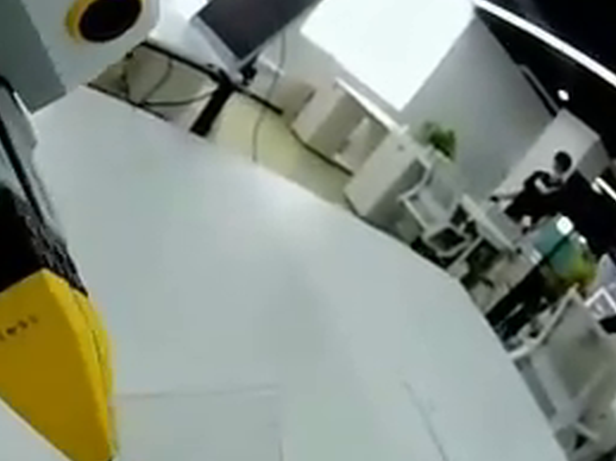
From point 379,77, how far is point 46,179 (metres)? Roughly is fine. Close to 5.33 metres.
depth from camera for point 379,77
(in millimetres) Close to 5386 millimetres.
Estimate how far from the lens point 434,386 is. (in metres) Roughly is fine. It's about 0.68 metres away.
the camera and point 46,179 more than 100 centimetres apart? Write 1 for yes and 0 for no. 0
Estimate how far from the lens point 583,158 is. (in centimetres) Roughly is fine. Estimated at 524 centimetres.
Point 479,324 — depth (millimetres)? It's roughly 1154 millimetres from the lens.
